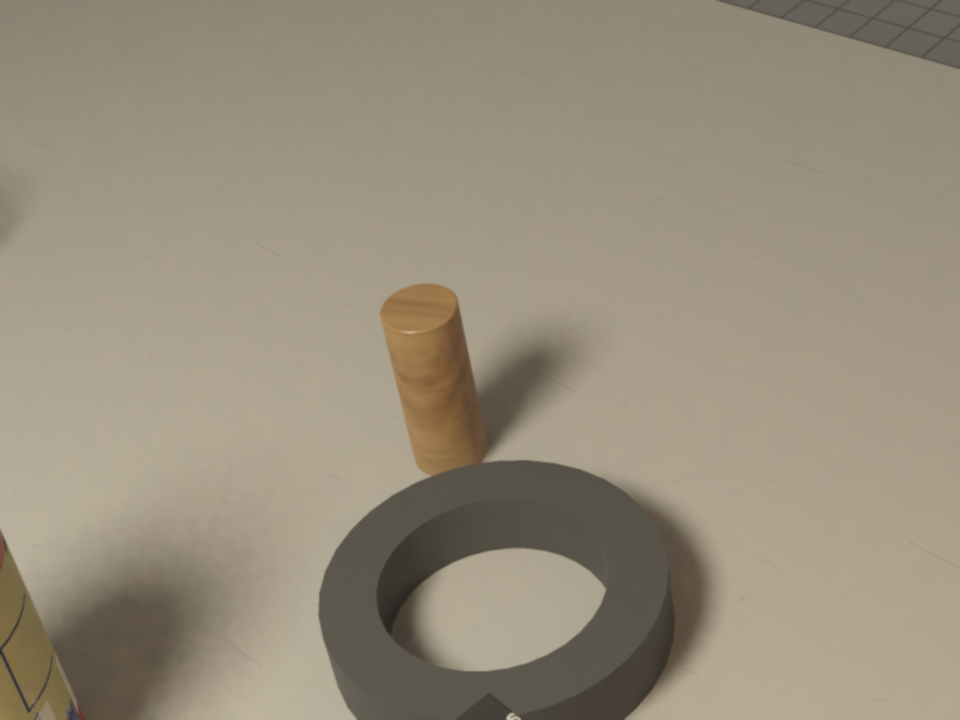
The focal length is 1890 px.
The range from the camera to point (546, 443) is 69.4 centimetres.
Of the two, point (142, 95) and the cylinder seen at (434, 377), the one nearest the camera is the cylinder seen at (434, 377).
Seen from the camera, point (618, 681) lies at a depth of 57.8 centimetres.
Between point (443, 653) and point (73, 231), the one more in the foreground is point (443, 653).
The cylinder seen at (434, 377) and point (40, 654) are 16.9 centimetres apart.
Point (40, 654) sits 56.6 centimetres from the camera.
